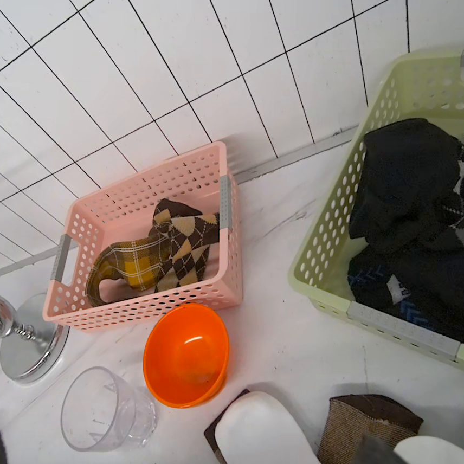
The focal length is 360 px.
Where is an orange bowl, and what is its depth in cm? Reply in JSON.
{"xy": [189, 340], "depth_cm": 45.7}
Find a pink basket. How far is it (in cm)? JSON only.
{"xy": [109, 216], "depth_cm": 65.6}
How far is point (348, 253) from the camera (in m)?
0.424
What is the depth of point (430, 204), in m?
0.335
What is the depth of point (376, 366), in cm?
36.1
